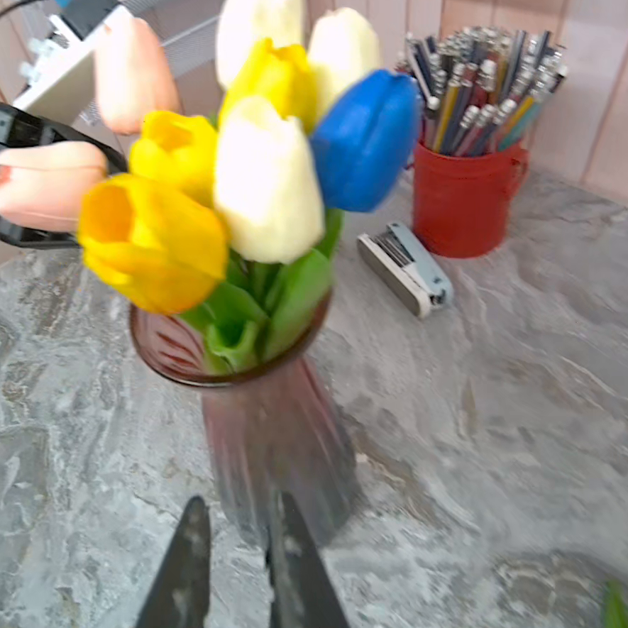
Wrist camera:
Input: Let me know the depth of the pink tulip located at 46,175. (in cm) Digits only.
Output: 21
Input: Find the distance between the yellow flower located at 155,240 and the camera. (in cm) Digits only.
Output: 12
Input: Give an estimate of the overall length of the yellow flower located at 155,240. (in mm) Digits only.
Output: 42
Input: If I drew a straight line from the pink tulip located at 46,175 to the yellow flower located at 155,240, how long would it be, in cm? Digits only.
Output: 11
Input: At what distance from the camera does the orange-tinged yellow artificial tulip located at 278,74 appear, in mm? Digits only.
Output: 157
